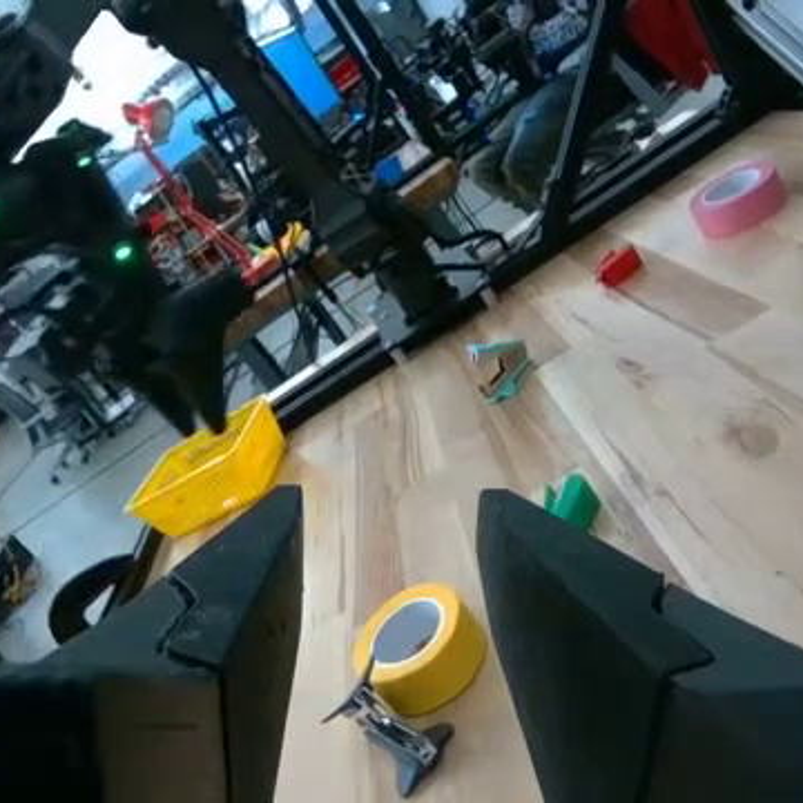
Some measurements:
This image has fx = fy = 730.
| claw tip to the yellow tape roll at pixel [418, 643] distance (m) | 0.256 |
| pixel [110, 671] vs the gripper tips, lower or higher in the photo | lower |
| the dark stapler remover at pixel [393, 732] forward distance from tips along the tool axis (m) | 0.160 |
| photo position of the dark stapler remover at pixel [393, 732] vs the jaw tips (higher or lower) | lower |
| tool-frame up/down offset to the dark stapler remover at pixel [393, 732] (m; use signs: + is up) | -0.193 |
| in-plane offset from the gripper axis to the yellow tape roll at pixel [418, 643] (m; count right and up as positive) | 0.029, -0.168 |
